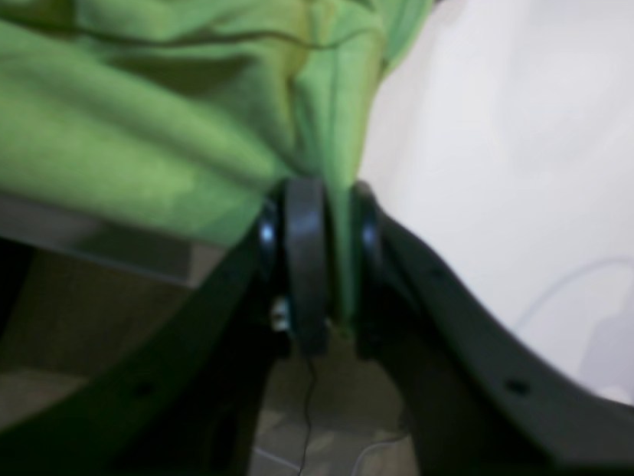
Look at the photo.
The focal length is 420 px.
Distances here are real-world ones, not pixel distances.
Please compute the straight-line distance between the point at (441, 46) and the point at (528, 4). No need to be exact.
0.04 m
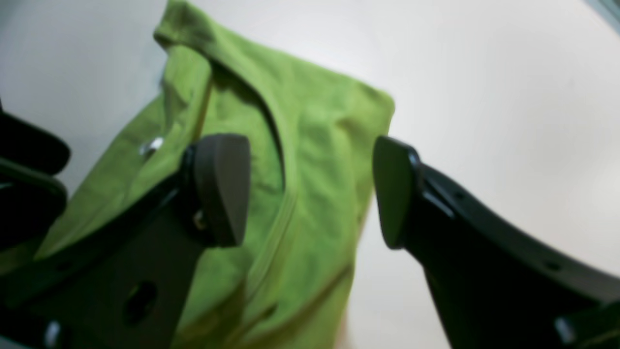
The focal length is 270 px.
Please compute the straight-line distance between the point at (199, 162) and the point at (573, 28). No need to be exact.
0.46 m
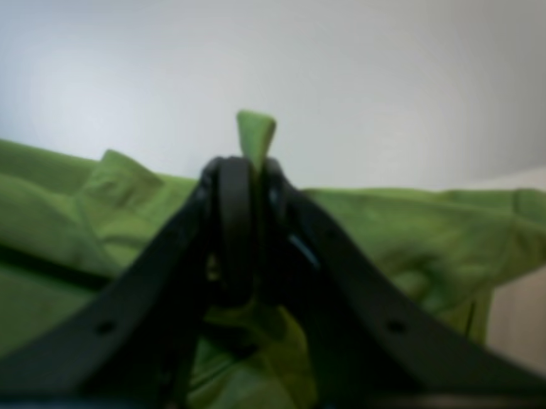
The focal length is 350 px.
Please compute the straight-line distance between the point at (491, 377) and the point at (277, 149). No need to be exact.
0.15 m
